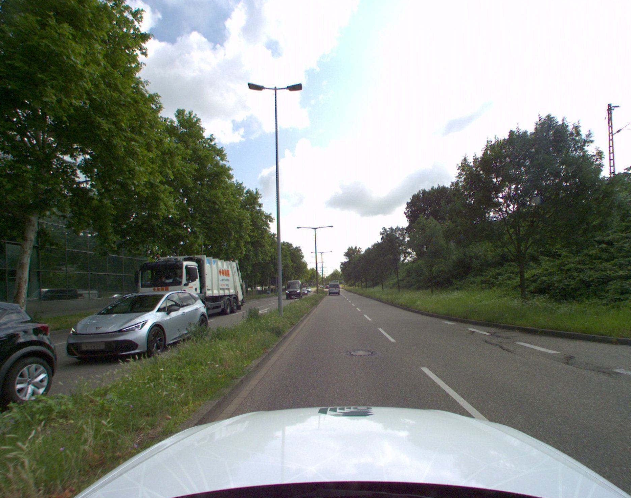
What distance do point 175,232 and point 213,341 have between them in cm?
2253

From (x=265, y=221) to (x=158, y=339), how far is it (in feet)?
127

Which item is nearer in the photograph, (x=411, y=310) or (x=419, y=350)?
(x=419, y=350)

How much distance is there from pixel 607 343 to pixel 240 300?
20.4 meters

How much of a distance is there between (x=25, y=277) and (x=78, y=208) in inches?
1002

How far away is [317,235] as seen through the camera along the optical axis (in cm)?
4937

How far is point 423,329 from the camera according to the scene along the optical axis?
436 inches

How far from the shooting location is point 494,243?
15010mm

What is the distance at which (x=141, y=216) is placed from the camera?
2709cm

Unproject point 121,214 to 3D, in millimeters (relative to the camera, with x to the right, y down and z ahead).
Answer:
(-13103, -2207, 23851)

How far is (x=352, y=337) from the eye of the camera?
9710 mm

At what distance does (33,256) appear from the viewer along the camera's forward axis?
118ft

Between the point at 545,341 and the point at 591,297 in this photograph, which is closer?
the point at 545,341

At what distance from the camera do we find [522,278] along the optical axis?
18782 mm

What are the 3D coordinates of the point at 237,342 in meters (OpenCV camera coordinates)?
(-1.64, 1.99, 7.01)

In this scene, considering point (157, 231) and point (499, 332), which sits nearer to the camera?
point (499, 332)

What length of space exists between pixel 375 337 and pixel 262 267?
54696 mm

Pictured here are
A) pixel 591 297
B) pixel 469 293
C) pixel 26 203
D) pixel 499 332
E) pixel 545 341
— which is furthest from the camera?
pixel 469 293

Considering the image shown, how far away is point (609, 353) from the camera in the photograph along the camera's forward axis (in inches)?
253

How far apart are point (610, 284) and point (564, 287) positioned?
6.58ft

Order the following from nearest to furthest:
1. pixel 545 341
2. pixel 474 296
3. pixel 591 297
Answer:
pixel 545 341 → pixel 591 297 → pixel 474 296

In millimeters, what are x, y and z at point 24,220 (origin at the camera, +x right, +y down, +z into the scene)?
(-16243, -1491, 20119)

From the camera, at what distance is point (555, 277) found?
52.0 feet
